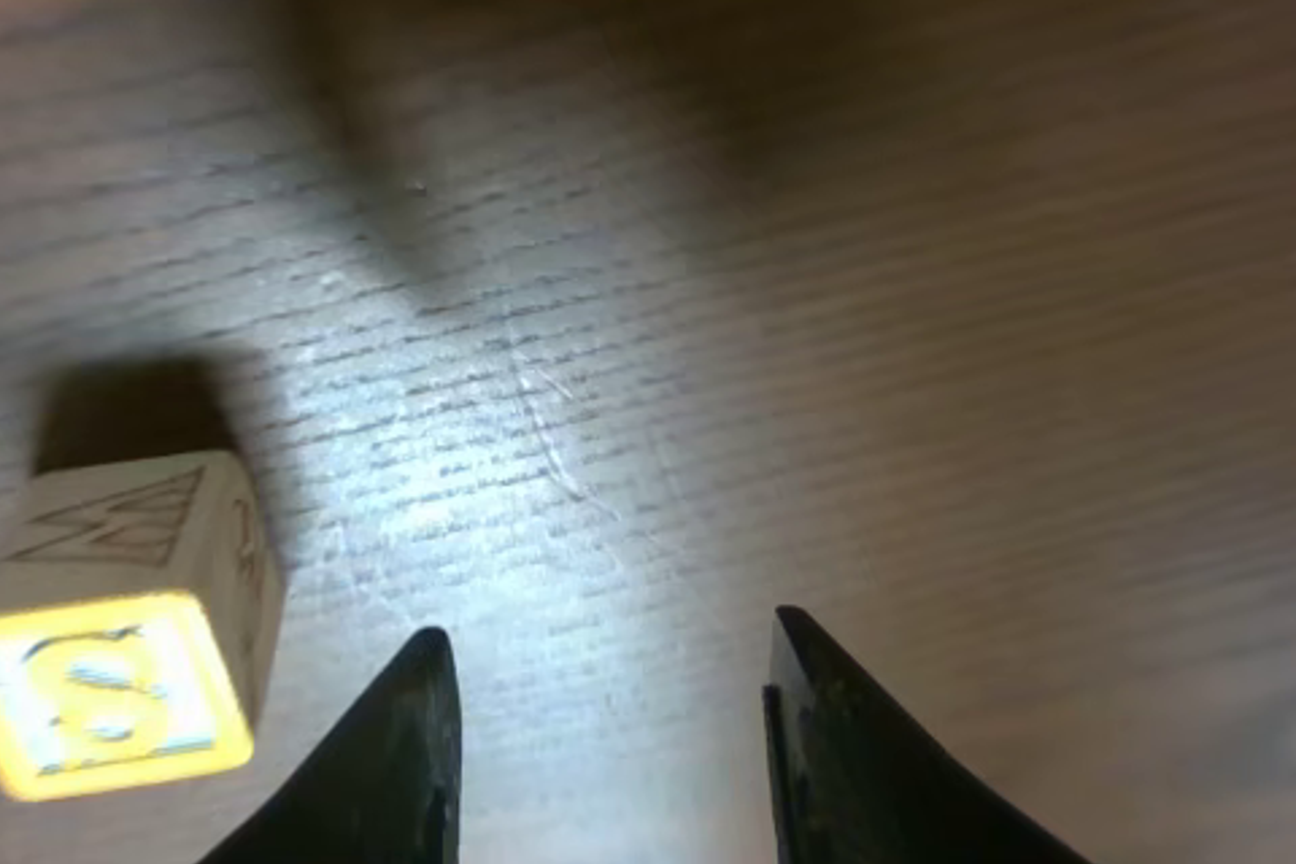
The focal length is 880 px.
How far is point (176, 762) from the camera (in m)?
0.11
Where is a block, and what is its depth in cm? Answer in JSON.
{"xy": [98, 660], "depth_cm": 10.1}
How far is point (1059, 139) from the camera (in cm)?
12.4
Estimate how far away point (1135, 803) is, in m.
0.21
